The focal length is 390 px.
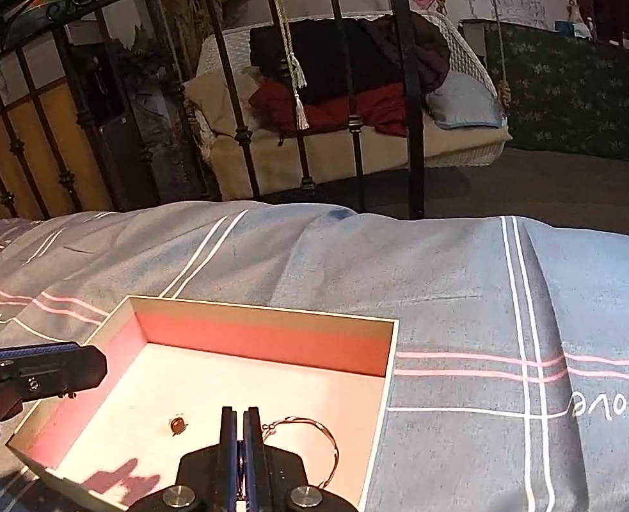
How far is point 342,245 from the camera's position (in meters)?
0.39

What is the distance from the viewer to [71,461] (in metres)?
0.20

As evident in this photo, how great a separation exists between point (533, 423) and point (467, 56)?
159.9 centimetres

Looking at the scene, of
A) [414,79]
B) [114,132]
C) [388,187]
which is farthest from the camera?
[388,187]

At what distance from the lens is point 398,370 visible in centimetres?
25.4

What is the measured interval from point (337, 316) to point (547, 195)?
176.0 cm

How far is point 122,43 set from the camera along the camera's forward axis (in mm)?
1774

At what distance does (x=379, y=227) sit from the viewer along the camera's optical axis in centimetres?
41.5

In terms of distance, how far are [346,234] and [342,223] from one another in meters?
0.02

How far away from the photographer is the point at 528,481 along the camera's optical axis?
0.17 metres

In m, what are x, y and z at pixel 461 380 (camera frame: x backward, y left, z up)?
(-0.239, -0.099, -0.077)

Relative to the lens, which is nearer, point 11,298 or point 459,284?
point 459,284

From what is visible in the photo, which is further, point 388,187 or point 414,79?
point 388,187

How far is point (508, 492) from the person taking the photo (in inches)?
6.60

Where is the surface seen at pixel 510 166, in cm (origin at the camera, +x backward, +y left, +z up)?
(-185.0, -103.8, 48.8)

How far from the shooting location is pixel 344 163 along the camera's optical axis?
125.0 cm

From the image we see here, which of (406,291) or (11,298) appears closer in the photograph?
(406,291)

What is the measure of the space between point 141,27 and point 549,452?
2419mm

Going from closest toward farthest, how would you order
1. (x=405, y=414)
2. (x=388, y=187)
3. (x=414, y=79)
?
(x=405, y=414), (x=414, y=79), (x=388, y=187)

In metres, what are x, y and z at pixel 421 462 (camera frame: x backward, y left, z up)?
(-0.193, -0.065, -0.111)

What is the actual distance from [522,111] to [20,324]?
2.38 metres

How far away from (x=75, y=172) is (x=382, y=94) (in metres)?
0.99

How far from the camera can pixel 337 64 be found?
4.429 feet
